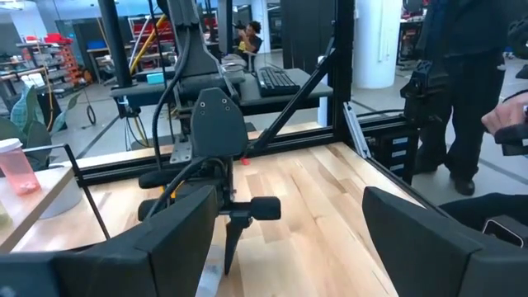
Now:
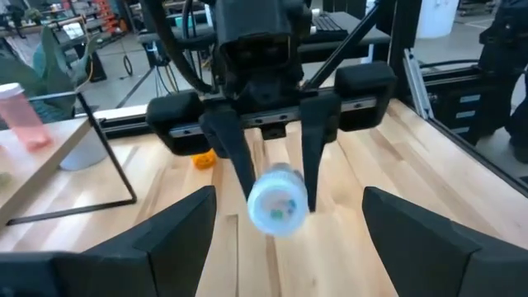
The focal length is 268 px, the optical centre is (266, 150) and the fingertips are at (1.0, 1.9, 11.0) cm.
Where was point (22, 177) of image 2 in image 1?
[18, 218]
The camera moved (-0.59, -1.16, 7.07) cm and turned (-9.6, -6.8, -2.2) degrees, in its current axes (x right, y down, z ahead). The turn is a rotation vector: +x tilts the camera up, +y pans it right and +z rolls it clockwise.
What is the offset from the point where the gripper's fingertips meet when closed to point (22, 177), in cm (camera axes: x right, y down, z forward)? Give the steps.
Match in image 1: (18, 218)
Lens distortion: small
Without the rotation = (18, 218) rotated by (9.6, 6.8, 2.2) degrees = (75, 160)
Shift in x = 75 − 22 = 53 px
Pixels from centre = 75 − 266 = -191 px
Depth = (focal length × move right − pixels from centre × move ahead) ÷ shift = (268 × (-0.59) − (-191) × 7.07) ÷ 53 = (-158.12 − (-1350.37)) ÷ 53 = 1192.25 ÷ 53 = 22.5 cm
Right of the camera ≈ -20.8 cm
Down from the camera ≈ 2.3 cm
From the fingertips = (right, down, depth) − fingertips = (-20.8, 2.3, 22.5) − (1.0, 1.9, 11.0) = (-21.8, 0.4, 11.5) cm
Between the fingers? no
